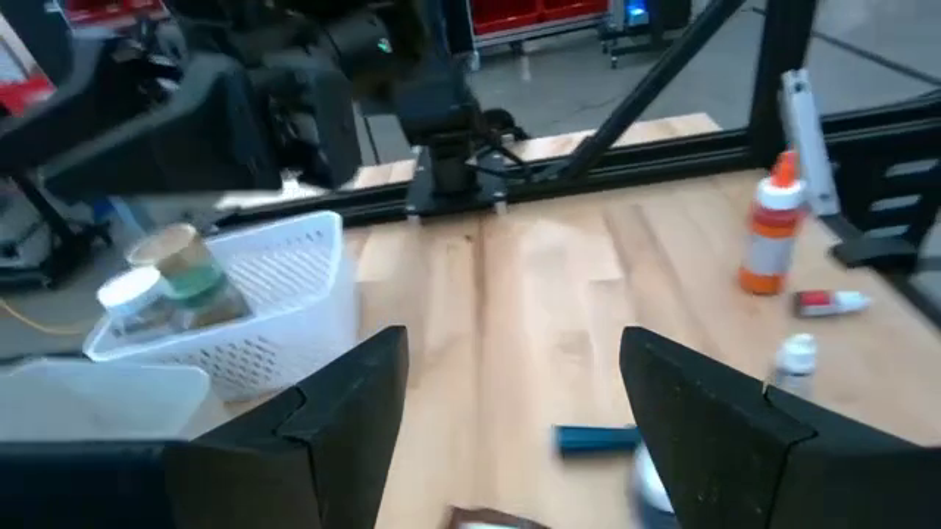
[request] If the gripper swept sideways toward the white-lidded jar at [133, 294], which of its sides, right or left, would the gripper reach first, as seen from the camera?
[reply] right
[request] If you stood in front of the camera looking at it, would the white-lidded jar be on your right?
[reply] yes
